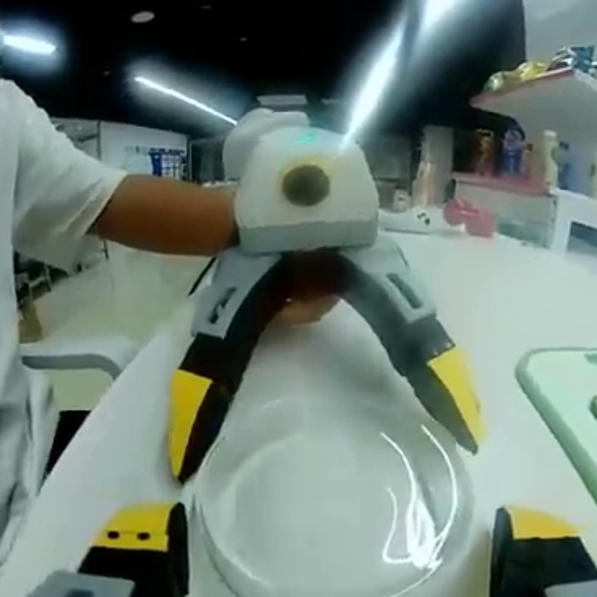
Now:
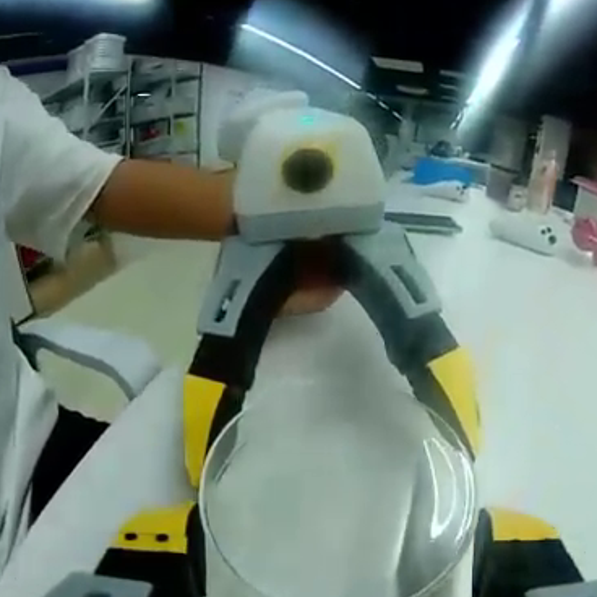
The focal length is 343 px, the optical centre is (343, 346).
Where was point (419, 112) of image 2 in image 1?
hidden
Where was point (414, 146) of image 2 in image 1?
hidden
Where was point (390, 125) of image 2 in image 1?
hidden
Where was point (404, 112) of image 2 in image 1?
hidden
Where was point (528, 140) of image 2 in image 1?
[413, 151]
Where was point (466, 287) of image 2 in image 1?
hidden
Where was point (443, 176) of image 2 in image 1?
hidden
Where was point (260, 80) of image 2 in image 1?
[155, 131]
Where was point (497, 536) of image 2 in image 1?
on the gripper
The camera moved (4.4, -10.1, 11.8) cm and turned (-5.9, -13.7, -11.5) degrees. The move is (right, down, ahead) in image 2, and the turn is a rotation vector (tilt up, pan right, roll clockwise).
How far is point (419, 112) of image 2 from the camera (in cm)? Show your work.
Match in image 1: hidden, so can't triangulate
Depth ≈ 505.0 cm
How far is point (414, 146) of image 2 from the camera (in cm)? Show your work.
Match in image 1: hidden, so can't triangulate
Depth ≈ 536.0 cm
